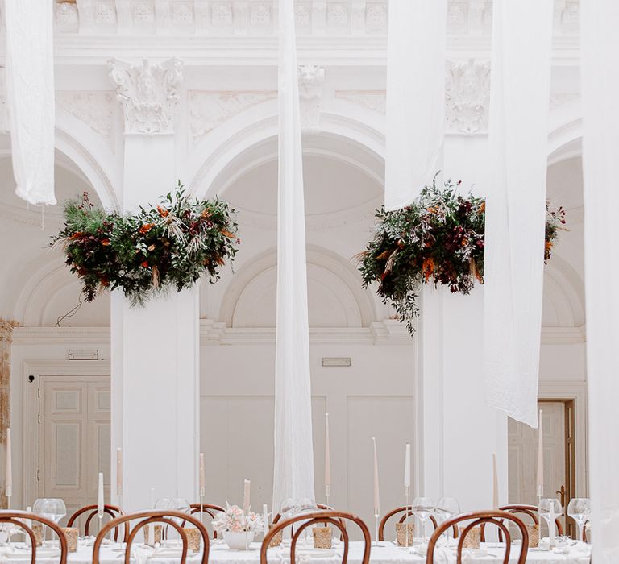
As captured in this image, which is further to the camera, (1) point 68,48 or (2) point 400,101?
(1) point 68,48

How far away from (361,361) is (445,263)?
12.8 ft

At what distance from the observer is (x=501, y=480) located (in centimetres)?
711

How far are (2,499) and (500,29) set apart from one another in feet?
25.9

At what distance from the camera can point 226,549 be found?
524 centimetres

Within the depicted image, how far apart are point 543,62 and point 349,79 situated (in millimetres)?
3825

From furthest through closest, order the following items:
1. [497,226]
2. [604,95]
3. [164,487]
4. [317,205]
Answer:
[317,205]
[164,487]
[497,226]
[604,95]

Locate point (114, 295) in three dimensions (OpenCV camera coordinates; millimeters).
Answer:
(-1459, 100, 7180)

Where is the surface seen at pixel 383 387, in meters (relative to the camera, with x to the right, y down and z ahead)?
(0.81, 1.16, 10.48)

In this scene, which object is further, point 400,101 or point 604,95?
point 400,101

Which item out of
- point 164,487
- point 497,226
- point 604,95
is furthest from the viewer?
point 164,487

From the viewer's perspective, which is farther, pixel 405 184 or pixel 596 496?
pixel 405 184

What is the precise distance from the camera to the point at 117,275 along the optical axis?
684 centimetres

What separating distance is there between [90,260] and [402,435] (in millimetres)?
4789

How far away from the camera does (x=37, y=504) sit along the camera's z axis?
5.08 meters

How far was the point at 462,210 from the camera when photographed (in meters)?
6.74

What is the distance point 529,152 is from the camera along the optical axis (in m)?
3.68

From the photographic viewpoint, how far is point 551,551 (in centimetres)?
511

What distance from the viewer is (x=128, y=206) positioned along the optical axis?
7164mm

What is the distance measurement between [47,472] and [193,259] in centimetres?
473

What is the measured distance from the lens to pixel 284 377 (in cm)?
422

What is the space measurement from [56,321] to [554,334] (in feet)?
18.1

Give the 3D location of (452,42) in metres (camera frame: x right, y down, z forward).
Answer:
(1.08, -1.81, 7.23)
